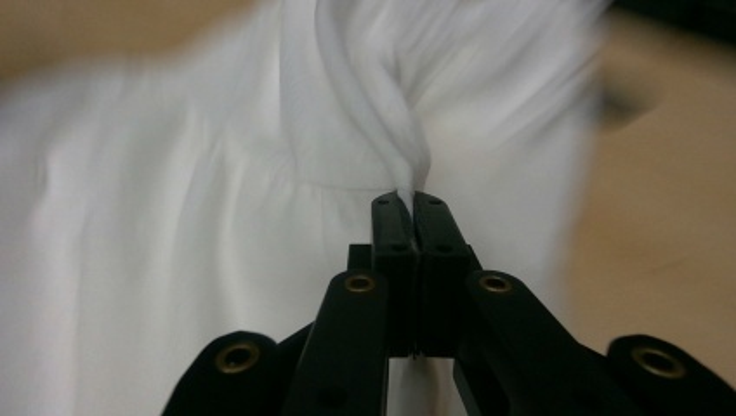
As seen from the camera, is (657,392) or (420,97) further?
(420,97)

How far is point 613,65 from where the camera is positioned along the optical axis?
9.47 inches

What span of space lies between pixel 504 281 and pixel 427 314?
0.018 m

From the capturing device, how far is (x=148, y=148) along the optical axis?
0.204 m

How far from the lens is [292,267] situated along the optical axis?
0.536ft

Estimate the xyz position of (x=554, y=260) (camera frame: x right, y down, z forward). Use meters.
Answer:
(0.084, 0.024, 0.169)

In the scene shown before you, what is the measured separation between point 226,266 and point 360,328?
0.120 m

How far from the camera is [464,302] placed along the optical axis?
73 mm

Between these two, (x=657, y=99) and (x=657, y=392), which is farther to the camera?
(x=657, y=99)

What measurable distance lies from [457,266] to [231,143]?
0.163 meters

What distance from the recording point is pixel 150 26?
27.6 centimetres

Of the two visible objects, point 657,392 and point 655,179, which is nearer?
point 657,392

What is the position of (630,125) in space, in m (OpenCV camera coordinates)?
(0.147, -0.046, 0.210)

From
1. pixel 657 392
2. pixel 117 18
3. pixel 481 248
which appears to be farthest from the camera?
pixel 117 18

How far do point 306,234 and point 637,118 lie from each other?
0.644 ft

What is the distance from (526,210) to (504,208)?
1.0 centimetres

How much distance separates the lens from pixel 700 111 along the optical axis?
0.215 m

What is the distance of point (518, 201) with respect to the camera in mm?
177

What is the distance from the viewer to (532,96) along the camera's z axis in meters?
0.211

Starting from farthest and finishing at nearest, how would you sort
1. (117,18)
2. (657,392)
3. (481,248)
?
1. (117,18)
2. (481,248)
3. (657,392)

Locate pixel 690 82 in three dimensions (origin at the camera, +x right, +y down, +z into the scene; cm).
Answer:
(19.8, -7.7, 22.9)

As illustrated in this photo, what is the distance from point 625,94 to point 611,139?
0.043 meters

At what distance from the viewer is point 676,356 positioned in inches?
2.20
